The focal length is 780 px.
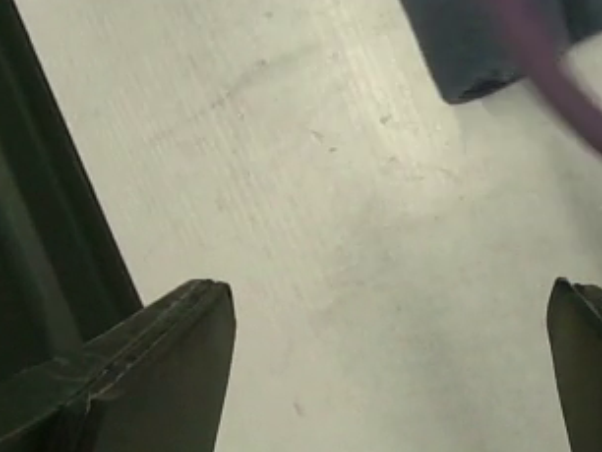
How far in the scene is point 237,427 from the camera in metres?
0.38

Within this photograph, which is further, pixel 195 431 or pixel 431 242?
pixel 431 242

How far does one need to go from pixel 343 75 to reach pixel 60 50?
144 millimetres

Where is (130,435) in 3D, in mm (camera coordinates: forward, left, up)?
(99, 21, -26)

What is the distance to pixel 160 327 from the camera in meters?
0.12

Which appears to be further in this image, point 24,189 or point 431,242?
point 24,189

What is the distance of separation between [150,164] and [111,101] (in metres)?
0.04

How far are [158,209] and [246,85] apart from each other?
0.07 metres

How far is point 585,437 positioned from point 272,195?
9.44 inches

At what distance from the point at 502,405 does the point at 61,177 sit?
0.23m

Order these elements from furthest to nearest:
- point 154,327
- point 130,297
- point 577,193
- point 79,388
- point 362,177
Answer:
point 130,297 → point 362,177 → point 577,193 → point 154,327 → point 79,388

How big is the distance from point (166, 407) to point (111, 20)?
0.945ft

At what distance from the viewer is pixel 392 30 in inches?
12.36

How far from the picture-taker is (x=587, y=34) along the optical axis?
0.912 feet

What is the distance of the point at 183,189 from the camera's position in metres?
0.37

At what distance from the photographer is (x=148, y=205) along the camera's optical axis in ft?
1.23

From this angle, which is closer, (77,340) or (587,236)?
(587,236)

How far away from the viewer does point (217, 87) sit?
350 millimetres

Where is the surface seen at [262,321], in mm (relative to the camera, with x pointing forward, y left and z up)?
(363, 17, -43)

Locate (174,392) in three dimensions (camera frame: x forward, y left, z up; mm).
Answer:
(117, 18, -24)

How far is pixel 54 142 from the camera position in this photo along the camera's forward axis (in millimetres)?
391

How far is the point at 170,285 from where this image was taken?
1.244ft

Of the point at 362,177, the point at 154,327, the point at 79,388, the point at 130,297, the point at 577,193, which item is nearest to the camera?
the point at 79,388
